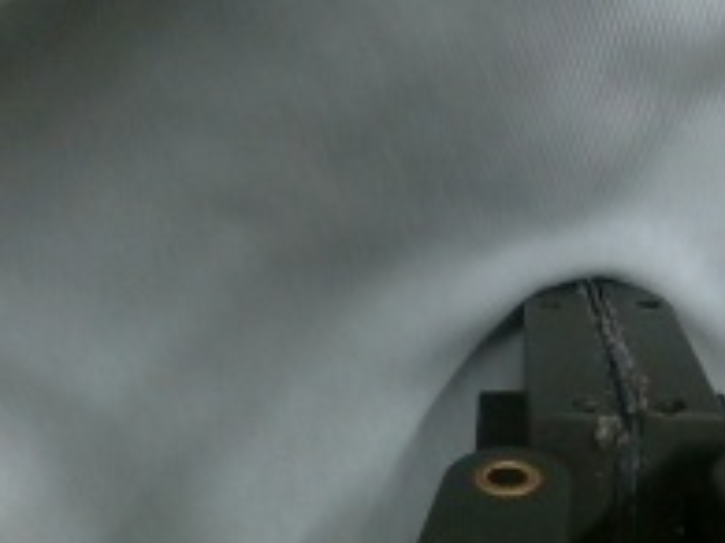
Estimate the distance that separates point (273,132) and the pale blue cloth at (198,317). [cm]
2.6 cm.
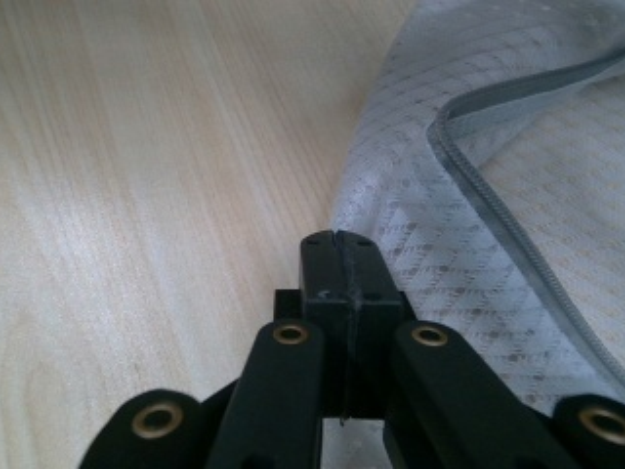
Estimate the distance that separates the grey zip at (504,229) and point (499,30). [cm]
7.2 cm.
